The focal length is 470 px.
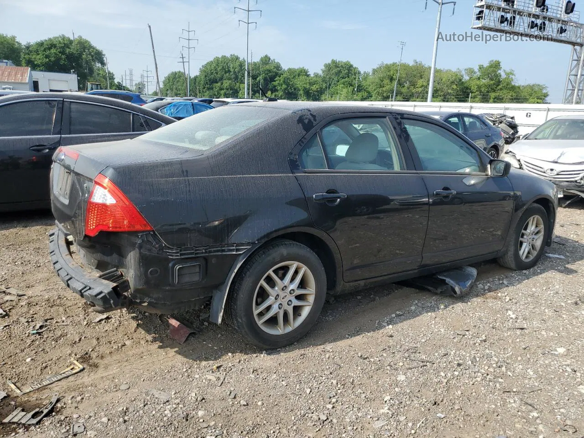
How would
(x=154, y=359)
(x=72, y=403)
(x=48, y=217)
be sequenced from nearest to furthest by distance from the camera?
(x=72, y=403)
(x=154, y=359)
(x=48, y=217)

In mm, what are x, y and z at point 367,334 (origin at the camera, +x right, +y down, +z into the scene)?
(571, 871, 3576)

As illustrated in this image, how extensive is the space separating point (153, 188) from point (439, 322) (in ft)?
8.17

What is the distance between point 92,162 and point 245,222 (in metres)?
0.99

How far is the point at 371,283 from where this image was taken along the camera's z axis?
12.3 feet

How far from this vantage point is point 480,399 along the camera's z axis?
283 centimetres

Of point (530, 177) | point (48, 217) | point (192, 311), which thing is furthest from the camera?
point (48, 217)

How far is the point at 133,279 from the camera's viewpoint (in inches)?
108

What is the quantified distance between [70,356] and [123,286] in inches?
30.0

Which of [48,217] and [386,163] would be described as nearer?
[386,163]

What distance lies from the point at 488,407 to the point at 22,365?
2.86m

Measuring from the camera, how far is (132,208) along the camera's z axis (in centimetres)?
263

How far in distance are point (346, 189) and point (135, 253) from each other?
5.02 feet

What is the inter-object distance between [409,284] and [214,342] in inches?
80.9

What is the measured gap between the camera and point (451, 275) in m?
4.39

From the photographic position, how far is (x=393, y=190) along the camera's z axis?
3.69 m

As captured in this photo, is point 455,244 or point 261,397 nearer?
point 261,397

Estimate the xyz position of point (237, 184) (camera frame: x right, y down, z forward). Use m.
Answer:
(-0.34, -0.22, 2.97)

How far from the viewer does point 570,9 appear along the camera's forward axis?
34.0 metres

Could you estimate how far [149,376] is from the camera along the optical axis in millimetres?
2934

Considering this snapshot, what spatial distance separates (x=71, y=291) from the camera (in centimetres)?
405

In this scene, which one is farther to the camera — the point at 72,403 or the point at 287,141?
the point at 287,141

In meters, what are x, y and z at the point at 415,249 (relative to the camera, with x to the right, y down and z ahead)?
(1.03, 0.25, 3.92)
